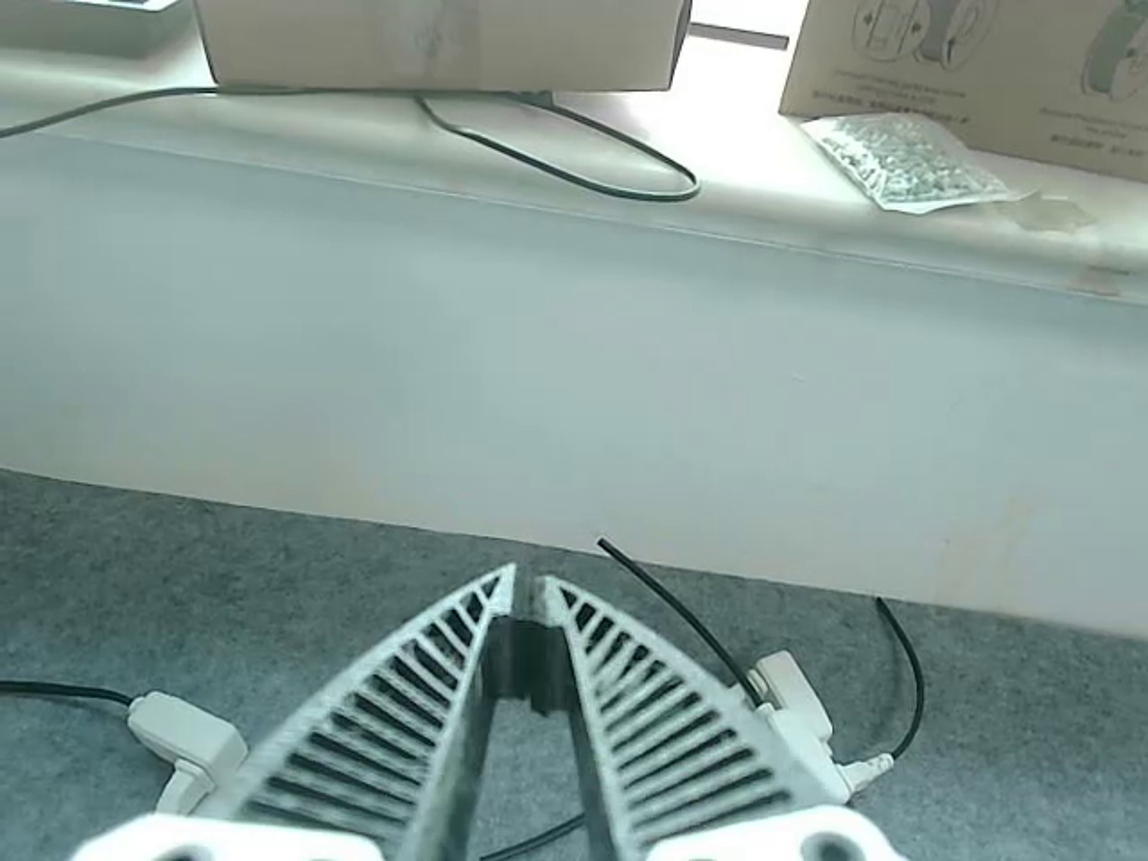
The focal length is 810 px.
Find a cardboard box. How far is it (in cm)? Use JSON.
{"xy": [284, 43], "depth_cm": 30.4}
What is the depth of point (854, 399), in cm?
40.8
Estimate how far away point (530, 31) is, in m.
0.310
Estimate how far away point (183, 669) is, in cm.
42.6
